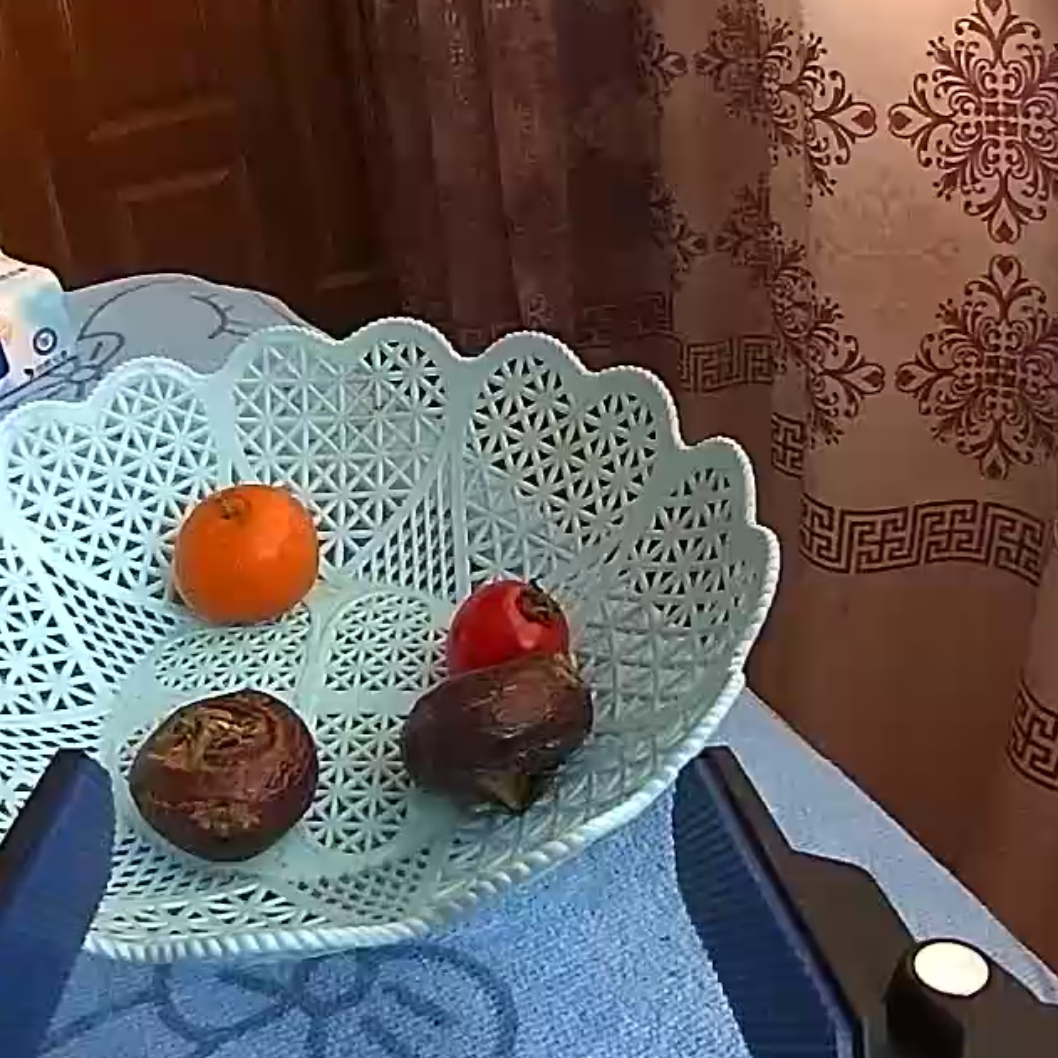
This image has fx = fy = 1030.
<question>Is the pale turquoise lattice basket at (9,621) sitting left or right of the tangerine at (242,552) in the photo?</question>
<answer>left</answer>
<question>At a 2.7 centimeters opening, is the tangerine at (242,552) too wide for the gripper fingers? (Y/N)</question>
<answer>Y</answer>
